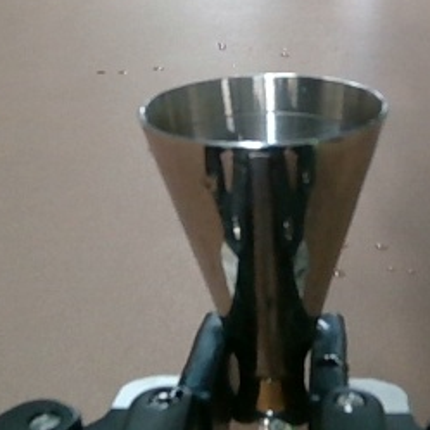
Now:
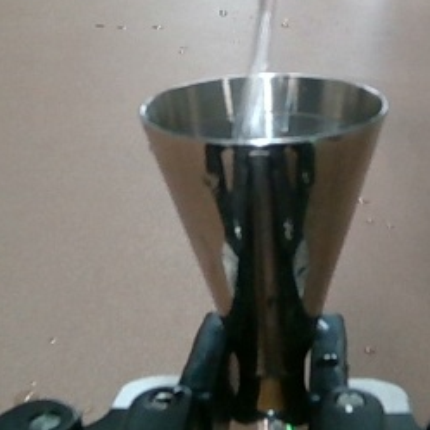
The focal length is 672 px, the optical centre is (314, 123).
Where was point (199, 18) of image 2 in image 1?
[198, 54]
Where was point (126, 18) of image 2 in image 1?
[126, 60]
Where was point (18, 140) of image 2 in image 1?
[31, 208]
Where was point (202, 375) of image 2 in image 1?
on the gripper
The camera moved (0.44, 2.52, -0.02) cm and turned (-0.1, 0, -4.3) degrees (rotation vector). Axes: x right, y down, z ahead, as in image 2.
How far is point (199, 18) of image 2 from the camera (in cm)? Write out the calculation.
Same point in image 1: (198, 54)
Lens distortion: small
Corrected for the turn = (198, 54) rotated by (0.1, 0, 4.3) degrees = (204, 44)
Shift in y = 44 - 18 = 26 px
Pixels from centre = 44 - 123 = -79 px
Depth = (focal length * move down - pixels from centre * move ahead) / shift = (672 * 2.52 - (-79) * (-0.02)) / 26 = (1693.44 - 1.58) / 26 = 1691.86 / 26 = 65.1 cm
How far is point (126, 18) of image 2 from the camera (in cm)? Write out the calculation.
Same point in image 1: (126, 60)
Lens distortion: small
Corrected for the turn = (126, 60) rotated by (0.1, 0, 4.3) degrees = (131, 45)
Shift in y = 45 - 18 = 27 px
Pixels from centre = 45 - 123 = -78 px
Depth = (focal length * move down - pixels from centre * move ahead) / shift = (672 * 2.52 - (-78) * (-0.02)) / 27 = (1693.44 - 1.56) / 27 = 1691.88 / 27 = 62.7 cm
